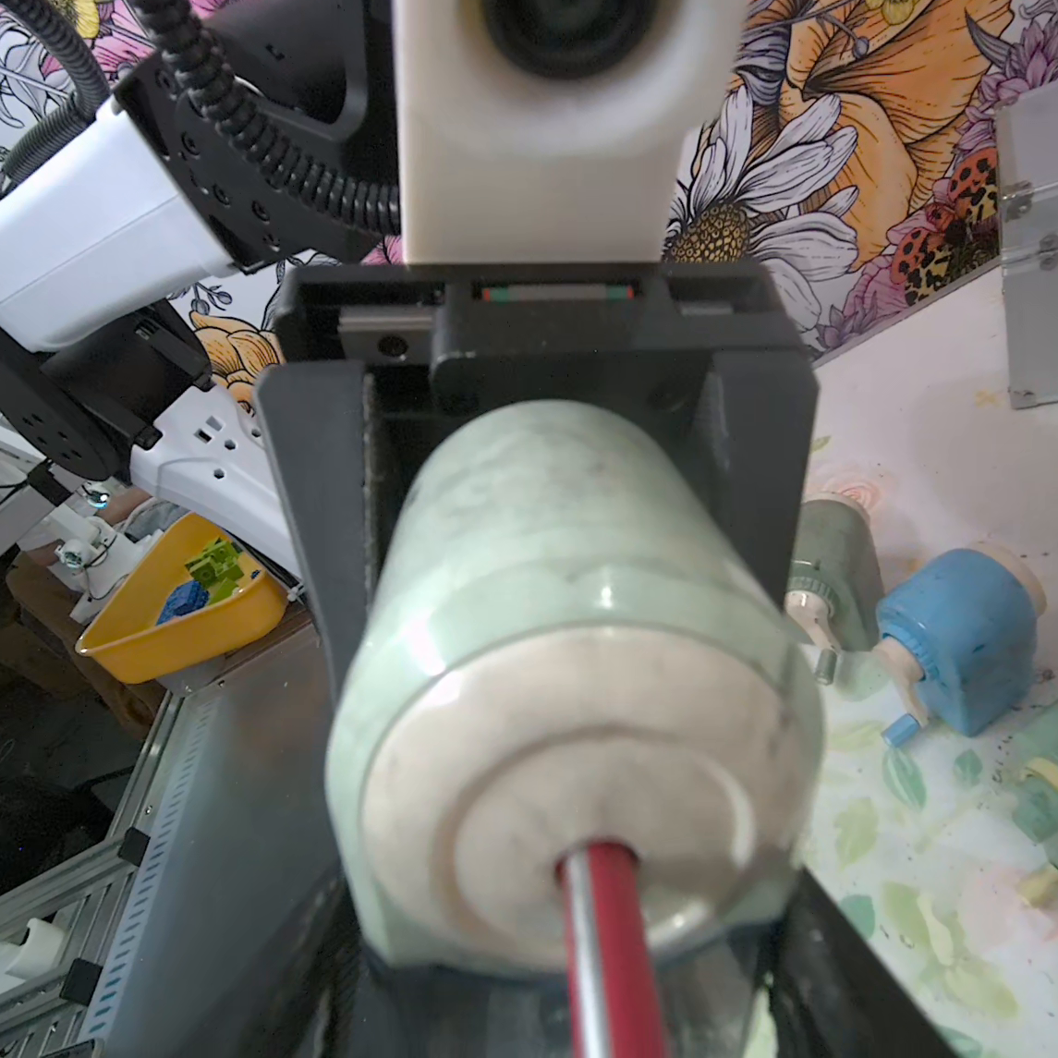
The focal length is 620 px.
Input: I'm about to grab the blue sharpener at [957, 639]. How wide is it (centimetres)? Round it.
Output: 7 cm
